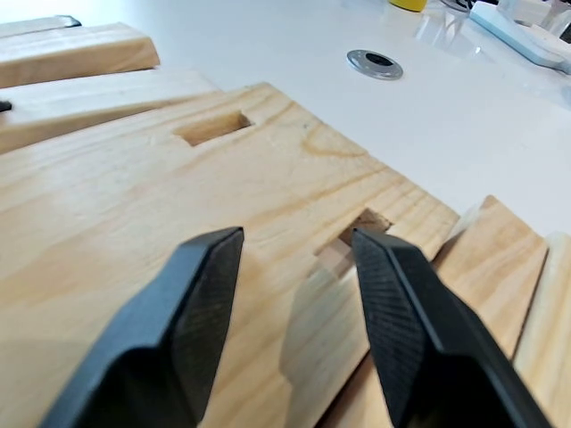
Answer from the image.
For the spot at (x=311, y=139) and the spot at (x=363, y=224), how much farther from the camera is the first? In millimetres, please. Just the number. 25
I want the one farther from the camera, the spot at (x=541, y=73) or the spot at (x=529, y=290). spot at (x=541, y=73)
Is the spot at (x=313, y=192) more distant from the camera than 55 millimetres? yes
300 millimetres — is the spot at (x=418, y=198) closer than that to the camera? yes
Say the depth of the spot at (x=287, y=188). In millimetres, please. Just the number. 128
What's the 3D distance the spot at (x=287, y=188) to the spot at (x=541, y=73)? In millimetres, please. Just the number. 443
